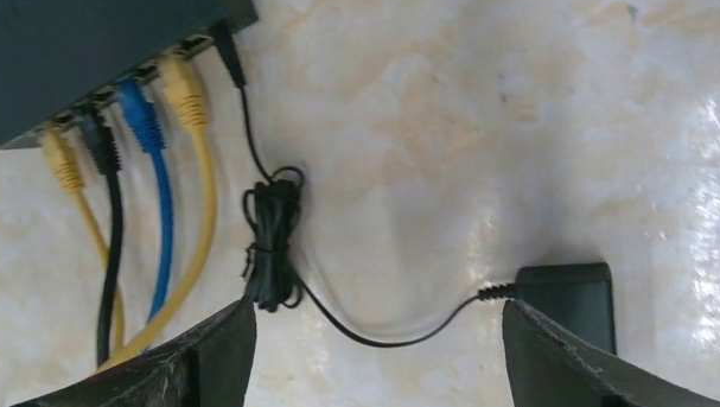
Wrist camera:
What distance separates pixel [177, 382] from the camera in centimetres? roughly 9.3 cm
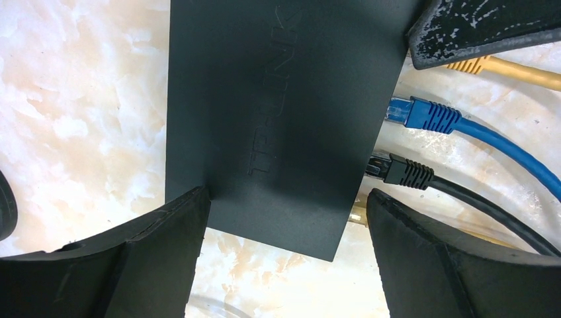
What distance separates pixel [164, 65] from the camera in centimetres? roughly 15.6 cm
